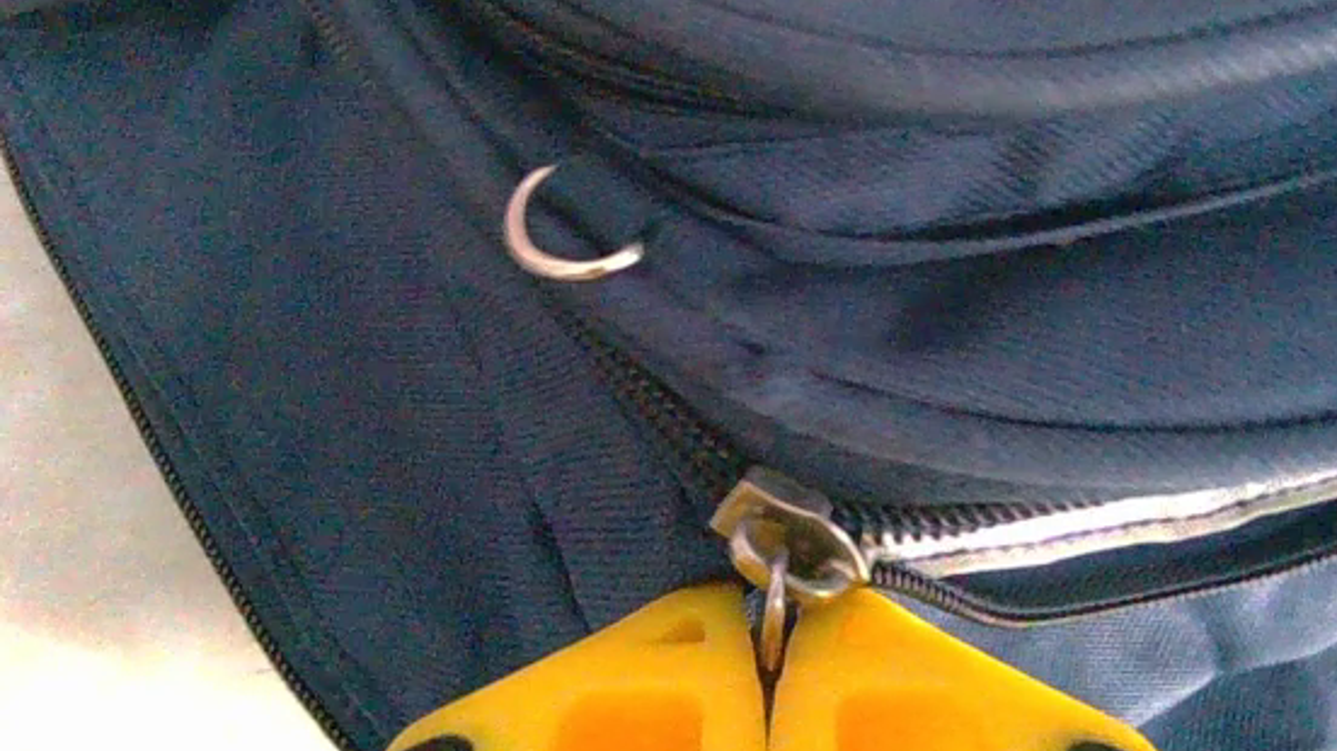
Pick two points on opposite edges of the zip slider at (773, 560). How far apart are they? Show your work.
Real span ~ 1.2 cm
Opposite edges: (720, 506), (813, 601)
Span in pixels = sqrt((813 - 720)**2 + (601 - 506)**2) = 133 px
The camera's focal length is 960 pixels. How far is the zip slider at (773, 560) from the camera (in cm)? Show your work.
Depth = focal length * real span / span in pixels = 960 * 1.2 / 133 = 8.7 cm
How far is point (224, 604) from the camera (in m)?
0.192
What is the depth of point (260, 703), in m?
0.190
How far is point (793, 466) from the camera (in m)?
0.087
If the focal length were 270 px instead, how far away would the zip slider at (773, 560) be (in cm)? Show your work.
Depth = focal length * real span / span in pixels = 270 * 1.2 / 133 = 2.4 cm
